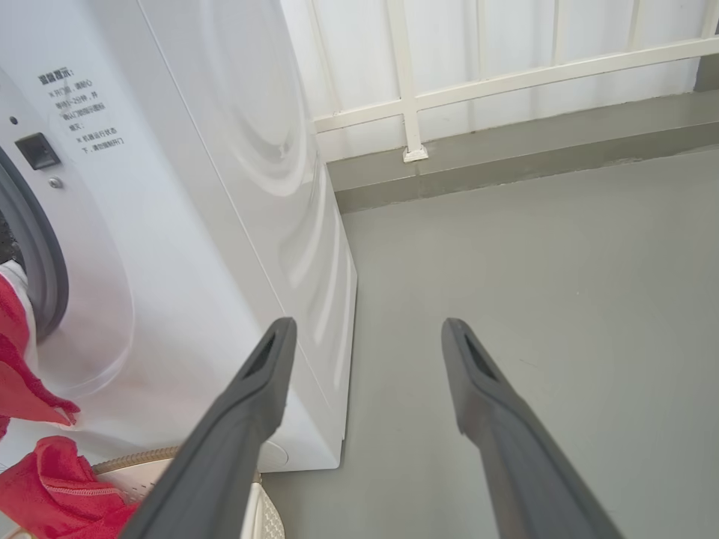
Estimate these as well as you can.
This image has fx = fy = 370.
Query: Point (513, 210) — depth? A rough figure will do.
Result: 101 centimetres
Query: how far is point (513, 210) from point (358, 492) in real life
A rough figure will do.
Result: 82 centimetres
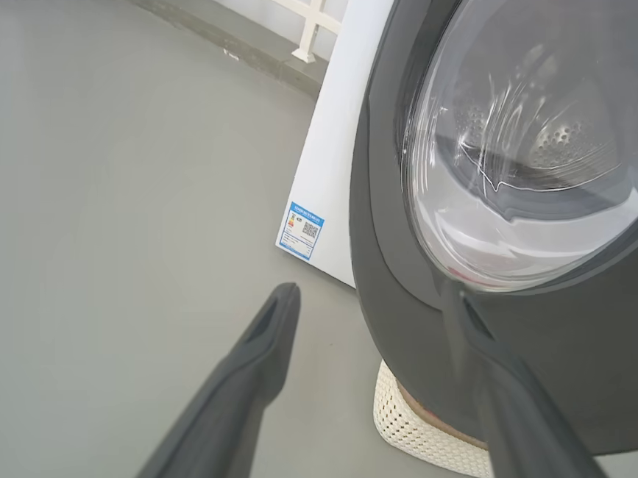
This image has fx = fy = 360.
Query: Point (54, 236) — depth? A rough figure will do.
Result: 68 centimetres
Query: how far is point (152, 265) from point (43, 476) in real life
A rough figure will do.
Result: 35 centimetres
